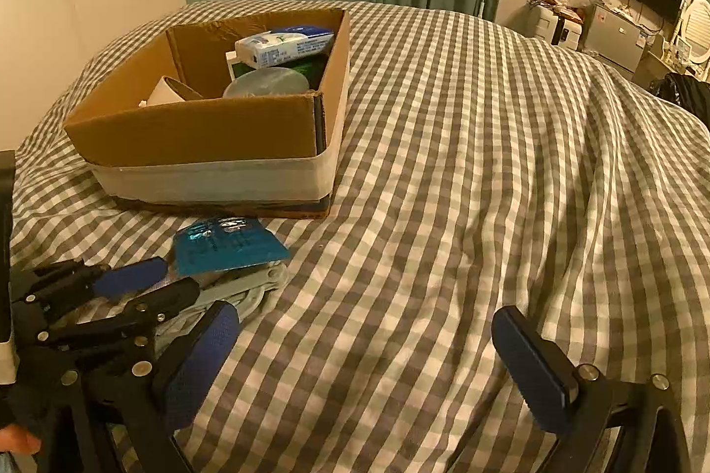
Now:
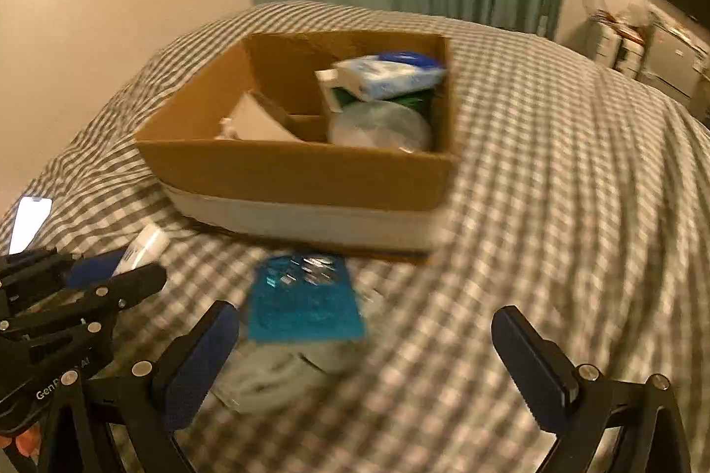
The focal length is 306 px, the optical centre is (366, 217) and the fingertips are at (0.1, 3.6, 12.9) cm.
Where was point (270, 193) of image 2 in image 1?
[171, 156]
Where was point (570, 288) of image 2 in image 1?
[479, 232]
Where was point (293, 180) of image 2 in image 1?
[187, 138]
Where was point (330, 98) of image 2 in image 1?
[232, 74]
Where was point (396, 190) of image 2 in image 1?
[272, 137]
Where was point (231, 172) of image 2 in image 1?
[138, 140]
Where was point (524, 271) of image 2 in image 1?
[426, 218]
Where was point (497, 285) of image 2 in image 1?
[396, 233]
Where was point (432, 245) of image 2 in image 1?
[328, 198]
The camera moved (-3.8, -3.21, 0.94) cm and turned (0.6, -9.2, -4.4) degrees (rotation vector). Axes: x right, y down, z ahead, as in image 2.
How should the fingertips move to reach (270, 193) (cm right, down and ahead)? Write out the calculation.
Same point in image 1: (171, 156)
Lens distortion: too large to triangulate
Estimated depth ≈ 17.2 cm
Right of the camera ≈ -5.6 cm
Down from the camera ≈ -1.4 cm
From the fingertips = (right, down, depth) - fingertips = (-5.6, -1.4, 17.2) - (0.1, 3.6, 12.9) = (-5.7, -5.0, 4.3) cm
Is that point where the fingertips would close? no
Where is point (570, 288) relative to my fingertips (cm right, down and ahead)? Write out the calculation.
Same point in image 1: (479, 232)
Lens distortion: too large to triangulate
Estimated depth ≈ 18.4 cm
Right of the camera ≈ 15.0 cm
Down from the camera ≈ 5.2 cm
From the fingertips = (right, down, depth) - fingertips = (15.0, 5.2, 18.4) - (0.1, 3.6, 12.9) = (14.9, 1.6, 5.5) cm
Is that point where the fingertips would close? no
